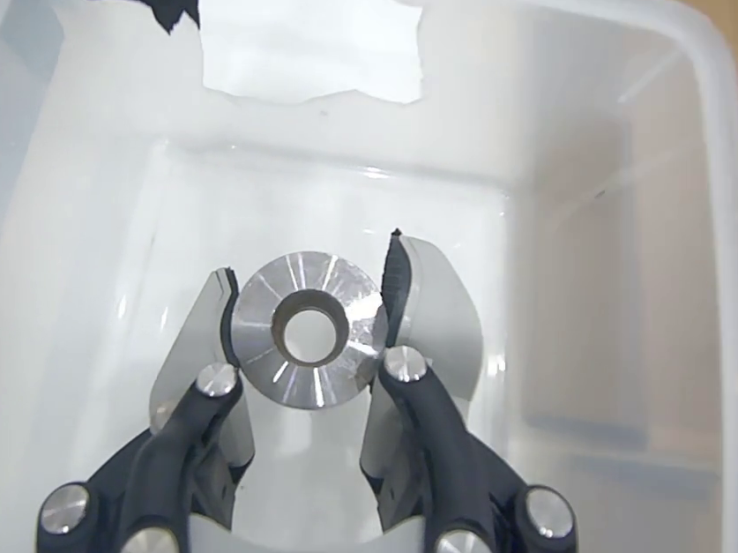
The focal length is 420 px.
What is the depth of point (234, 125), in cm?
18.6
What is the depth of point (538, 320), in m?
0.176
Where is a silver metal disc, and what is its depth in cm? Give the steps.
Location: (299, 283)
Edge pixels: (283, 404), (333, 255)
Size in pixels = sqrt((333 - 283)^2 + (404 - 255)^2) = 157 px
True size: about 4.1 cm
Depth = focal length * true size / size in pixels = 420 * 4.1 / 157 = 11.0 cm
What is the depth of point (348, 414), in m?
0.177
